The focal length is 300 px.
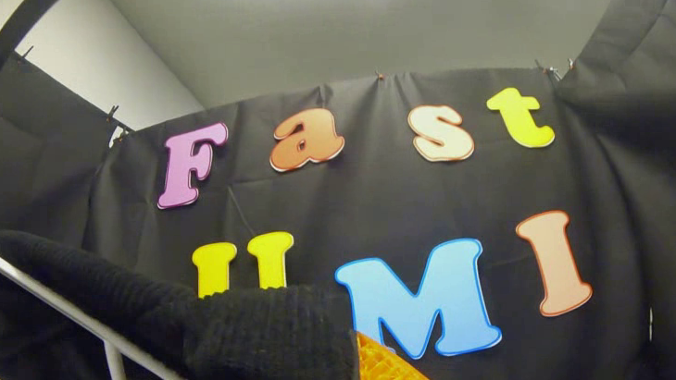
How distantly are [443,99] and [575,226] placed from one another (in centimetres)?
60.0

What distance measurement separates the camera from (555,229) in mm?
580

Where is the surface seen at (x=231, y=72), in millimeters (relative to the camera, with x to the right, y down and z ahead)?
(-780, -988, 1920)

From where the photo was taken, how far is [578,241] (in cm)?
55.3

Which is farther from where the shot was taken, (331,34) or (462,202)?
(331,34)

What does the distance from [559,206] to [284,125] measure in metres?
0.83

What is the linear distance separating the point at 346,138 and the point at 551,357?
2.755ft

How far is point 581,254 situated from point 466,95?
2.188ft

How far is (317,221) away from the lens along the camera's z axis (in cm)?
69.1

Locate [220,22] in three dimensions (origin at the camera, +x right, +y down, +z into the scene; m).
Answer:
(-0.755, -1.231, 1.501)

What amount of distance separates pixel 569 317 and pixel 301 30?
80.74 inches

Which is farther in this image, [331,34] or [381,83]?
[331,34]

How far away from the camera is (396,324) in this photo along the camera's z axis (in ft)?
1.77

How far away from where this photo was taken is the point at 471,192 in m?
0.68

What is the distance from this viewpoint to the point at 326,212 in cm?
70.2

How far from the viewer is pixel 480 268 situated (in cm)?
57.2

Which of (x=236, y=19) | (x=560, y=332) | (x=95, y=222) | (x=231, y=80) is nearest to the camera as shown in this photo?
(x=560, y=332)

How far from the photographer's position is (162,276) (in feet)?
2.12

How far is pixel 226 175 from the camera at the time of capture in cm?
80.0

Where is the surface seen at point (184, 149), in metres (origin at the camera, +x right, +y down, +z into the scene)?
(-0.499, -0.156, 0.866)

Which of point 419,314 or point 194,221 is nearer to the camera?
point 419,314

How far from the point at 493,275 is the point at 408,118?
0.55 meters

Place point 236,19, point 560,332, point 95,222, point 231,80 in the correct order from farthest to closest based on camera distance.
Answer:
point 231,80 > point 236,19 > point 95,222 > point 560,332
